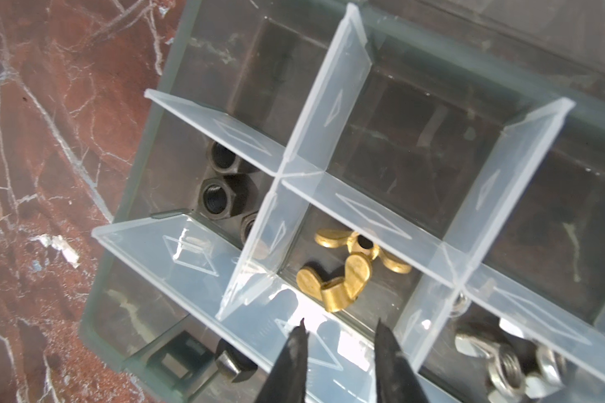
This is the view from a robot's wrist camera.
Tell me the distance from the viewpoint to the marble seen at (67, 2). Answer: 0.207 metres.
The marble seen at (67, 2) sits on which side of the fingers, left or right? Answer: Left.
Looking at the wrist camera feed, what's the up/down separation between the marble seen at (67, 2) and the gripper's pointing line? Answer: Up: 0.104 metres.
